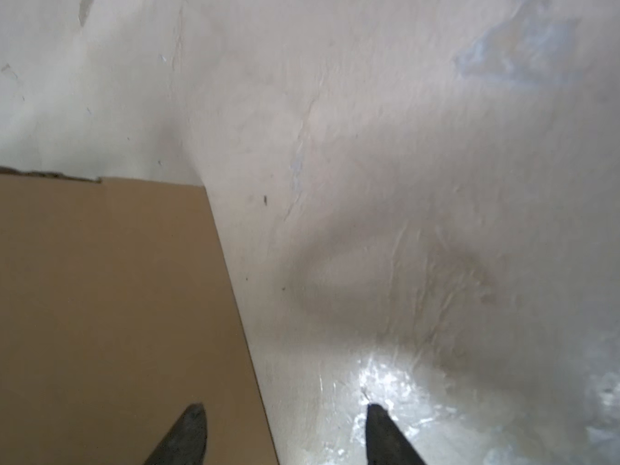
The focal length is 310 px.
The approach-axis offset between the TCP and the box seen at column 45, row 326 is 1.0 centimetres.
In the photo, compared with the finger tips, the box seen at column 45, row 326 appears higher.
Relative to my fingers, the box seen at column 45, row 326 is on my left.
